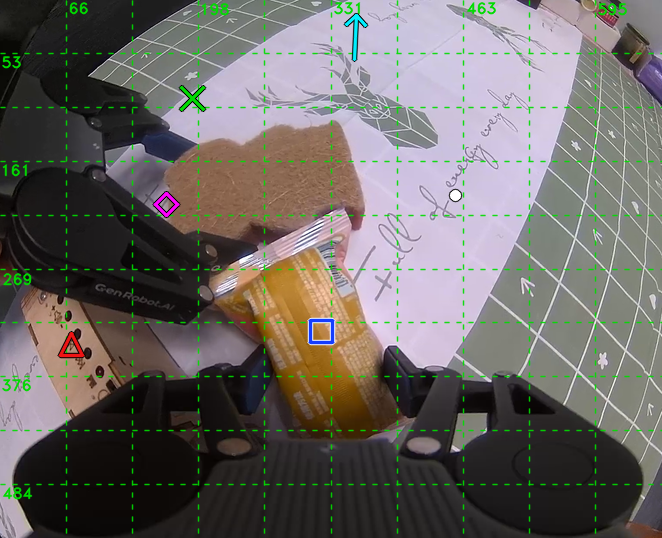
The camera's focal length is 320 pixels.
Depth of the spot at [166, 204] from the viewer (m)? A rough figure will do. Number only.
0.21
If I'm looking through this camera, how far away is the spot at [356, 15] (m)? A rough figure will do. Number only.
0.29
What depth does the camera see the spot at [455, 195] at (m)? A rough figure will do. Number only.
0.21
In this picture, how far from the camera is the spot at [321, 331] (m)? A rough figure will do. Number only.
0.14
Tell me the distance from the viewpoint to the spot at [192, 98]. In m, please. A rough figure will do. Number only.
0.24
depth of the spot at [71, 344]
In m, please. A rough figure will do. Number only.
0.10
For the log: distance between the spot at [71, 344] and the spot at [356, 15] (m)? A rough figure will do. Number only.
0.40
